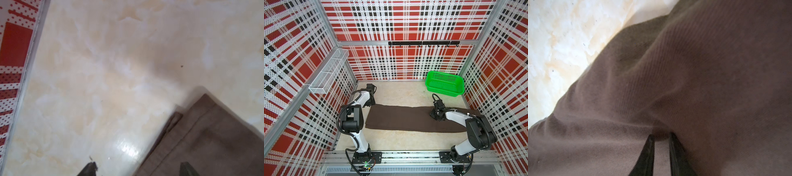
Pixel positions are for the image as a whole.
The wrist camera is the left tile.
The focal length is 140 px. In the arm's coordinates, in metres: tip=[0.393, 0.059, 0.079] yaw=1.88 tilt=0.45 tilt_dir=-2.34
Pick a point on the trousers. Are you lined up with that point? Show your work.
Trousers: at (235, 162)
Going straight down, the gripper lands at: (150, 133)
Offset right in the picture ≈ 0.089 m
Offset up in the picture ≈ -0.022 m
Picture right, in the arm's axes = (cos(yaw), sin(yaw)) = (cos(1.88), sin(1.88)) = (-0.304, 0.953)
Picture up, in the arm's axes = (-sin(yaw), cos(yaw)) = (-0.953, -0.304)
Move = offset right × picture right + offset up × picture up = 0.089 × (-0.304, 0.953) + (-0.022) × (-0.953, -0.304) = (-0.006, 0.092) m
Goal = tip + move = (0.393, 0.059) + (-0.006, 0.092) = (0.387, 0.151) m
Length of the move = √((-0.006)² + 0.092²) = 0.092 m
Lined up (within 0.02 m)? 0.092 ≥ 0.02, so no
